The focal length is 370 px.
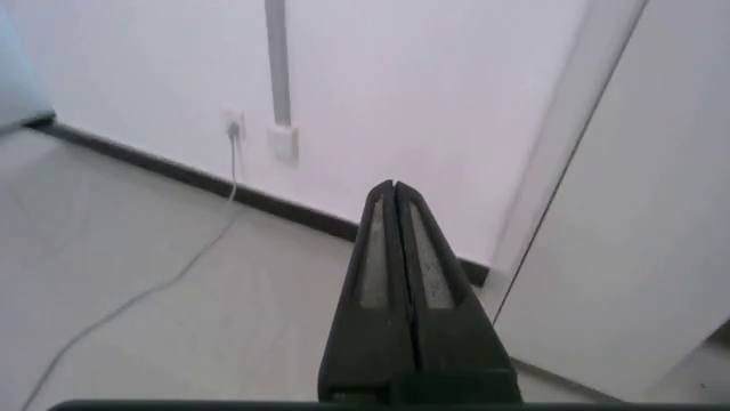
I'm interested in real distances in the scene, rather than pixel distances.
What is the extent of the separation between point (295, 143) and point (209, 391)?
46.2 cm

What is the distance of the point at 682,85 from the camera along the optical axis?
0.28m

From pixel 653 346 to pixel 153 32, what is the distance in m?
0.94

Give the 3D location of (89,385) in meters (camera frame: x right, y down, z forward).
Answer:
(-0.453, 0.292, 0.619)

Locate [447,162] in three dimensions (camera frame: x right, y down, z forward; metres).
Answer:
(0.148, -0.081, 0.633)

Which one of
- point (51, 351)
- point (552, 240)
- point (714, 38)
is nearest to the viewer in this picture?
point (714, 38)

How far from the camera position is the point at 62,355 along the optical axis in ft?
2.16

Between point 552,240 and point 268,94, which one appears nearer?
point 552,240

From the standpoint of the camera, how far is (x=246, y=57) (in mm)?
660

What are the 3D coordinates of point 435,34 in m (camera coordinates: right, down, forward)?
(0.108, -0.254, 0.534)

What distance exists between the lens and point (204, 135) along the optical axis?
0.80 metres

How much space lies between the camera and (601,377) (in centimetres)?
50.5

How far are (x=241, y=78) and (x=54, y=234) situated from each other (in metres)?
0.59

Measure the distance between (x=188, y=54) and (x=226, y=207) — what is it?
0.36m

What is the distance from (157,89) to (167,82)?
0.115 ft

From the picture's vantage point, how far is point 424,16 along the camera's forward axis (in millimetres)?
526

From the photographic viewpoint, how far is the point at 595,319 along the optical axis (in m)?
0.45

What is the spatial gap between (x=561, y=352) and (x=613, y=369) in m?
0.07

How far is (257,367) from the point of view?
2.116 feet

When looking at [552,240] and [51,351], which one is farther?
[51,351]

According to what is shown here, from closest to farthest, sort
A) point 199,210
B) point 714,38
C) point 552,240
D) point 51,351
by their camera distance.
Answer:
point 714,38
point 552,240
point 51,351
point 199,210

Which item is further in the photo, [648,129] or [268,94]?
[268,94]

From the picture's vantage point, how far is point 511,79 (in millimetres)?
528
